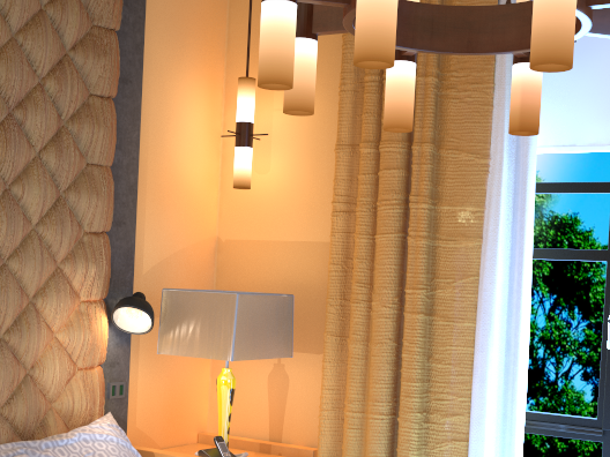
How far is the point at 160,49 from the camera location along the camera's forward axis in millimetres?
4913

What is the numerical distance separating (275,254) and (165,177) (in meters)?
0.66

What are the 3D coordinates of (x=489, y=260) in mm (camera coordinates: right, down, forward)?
(784, 137, 4373)

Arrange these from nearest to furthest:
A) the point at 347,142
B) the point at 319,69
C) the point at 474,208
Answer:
the point at 474,208, the point at 347,142, the point at 319,69

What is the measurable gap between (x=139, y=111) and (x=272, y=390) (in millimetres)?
1510

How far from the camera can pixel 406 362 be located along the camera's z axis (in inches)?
176

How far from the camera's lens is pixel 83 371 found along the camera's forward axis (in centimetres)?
436

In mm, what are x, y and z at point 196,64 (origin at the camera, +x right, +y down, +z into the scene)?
(-536, -810, 5163)

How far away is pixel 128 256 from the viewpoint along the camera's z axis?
464 centimetres

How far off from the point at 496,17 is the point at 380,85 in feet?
5.91

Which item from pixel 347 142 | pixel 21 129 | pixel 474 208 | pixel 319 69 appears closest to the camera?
pixel 21 129

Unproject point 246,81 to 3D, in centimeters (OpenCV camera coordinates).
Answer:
(-28, -70, 500)

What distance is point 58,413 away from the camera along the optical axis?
13.9 ft

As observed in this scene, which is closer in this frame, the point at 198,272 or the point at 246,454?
the point at 246,454

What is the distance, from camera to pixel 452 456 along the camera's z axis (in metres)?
4.41

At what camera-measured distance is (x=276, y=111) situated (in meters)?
5.18

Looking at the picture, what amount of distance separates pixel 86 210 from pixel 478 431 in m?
1.92

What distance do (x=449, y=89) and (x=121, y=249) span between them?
5.29ft

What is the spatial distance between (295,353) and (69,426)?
3.99 ft

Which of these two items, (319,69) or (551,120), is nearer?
(551,120)

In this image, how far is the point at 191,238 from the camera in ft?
16.8

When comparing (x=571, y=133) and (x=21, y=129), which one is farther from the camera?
(x=571, y=133)

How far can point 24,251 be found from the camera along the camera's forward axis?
4064 millimetres
